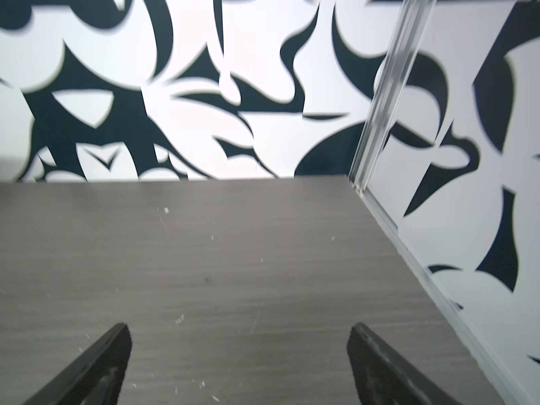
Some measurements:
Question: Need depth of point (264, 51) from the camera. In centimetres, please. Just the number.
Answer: 39.5

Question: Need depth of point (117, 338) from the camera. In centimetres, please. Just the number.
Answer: 7.9

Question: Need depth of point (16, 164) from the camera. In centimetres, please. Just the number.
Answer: 44.7

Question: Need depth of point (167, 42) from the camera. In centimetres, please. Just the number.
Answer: 37.2

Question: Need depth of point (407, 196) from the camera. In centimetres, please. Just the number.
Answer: 44.4

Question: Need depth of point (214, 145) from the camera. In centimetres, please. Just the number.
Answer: 47.2

